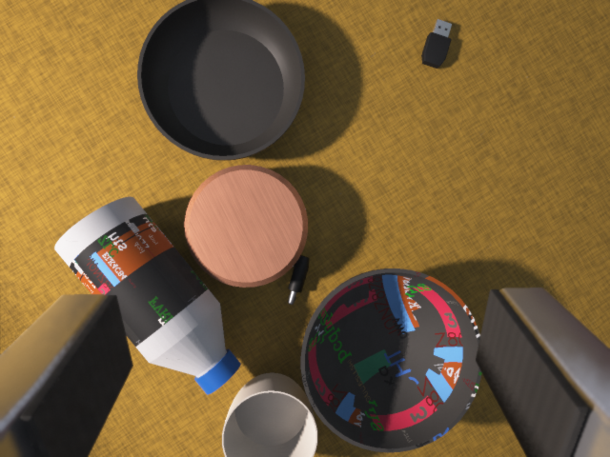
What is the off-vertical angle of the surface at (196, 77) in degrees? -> approx. 90 deg
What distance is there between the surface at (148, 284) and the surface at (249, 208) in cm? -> approx. 8.1 cm
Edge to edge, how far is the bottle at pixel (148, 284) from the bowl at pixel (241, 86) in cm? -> approx. 4.6 cm
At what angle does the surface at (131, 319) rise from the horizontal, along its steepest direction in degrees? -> approx. 25 deg
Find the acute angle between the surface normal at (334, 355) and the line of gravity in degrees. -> approx. 44 deg
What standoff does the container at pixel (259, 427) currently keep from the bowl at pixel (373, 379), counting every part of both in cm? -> approx. 0.5 cm
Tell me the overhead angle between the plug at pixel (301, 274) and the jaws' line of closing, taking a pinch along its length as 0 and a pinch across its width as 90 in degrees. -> approx. 73 deg
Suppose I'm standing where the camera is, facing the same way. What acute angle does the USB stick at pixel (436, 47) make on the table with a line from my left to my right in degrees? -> approx. 73 deg
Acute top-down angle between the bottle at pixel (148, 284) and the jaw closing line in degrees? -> approx. 52 deg
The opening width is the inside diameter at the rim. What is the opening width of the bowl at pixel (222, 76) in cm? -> approx. 10.9 cm
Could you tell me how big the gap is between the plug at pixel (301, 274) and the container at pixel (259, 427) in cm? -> approx. 5.3 cm
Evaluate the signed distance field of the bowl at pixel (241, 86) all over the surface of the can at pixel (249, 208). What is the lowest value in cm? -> approx. 0.5 cm
